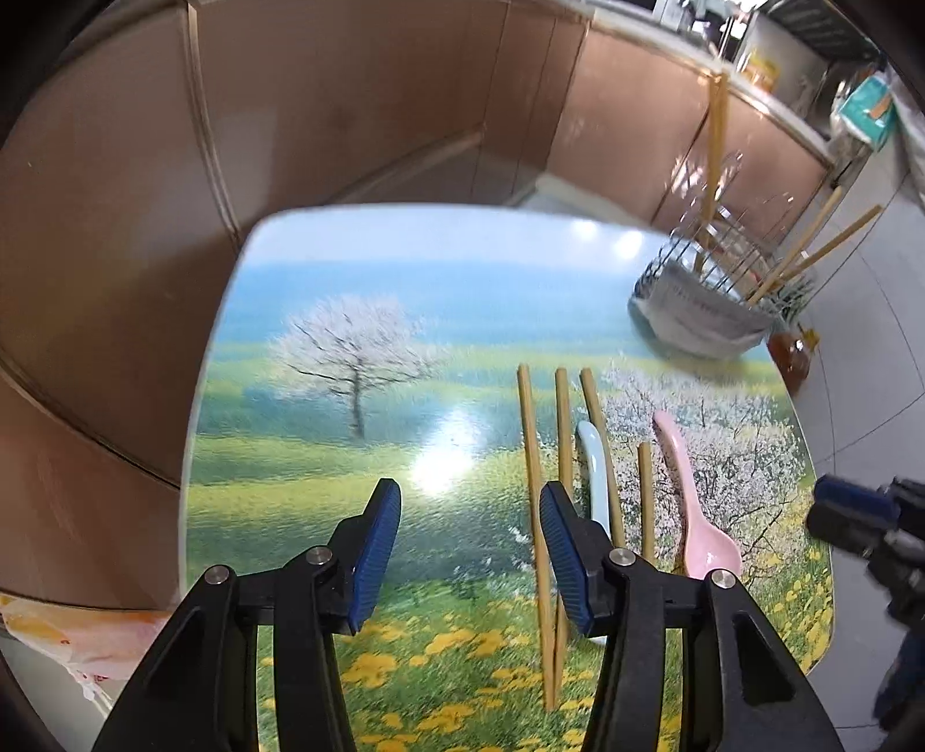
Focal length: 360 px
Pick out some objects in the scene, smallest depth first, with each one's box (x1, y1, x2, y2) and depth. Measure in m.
- pink spoon: [653, 411, 742, 579]; 0.192 m
- wooden chopstick: [637, 441, 656, 565]; 0.231 m
- wooden chopstick: [553, 367, 574, 709]; 0.237 m
- wooden chopstick: [580, 367, 626, 547]; 0.242 m

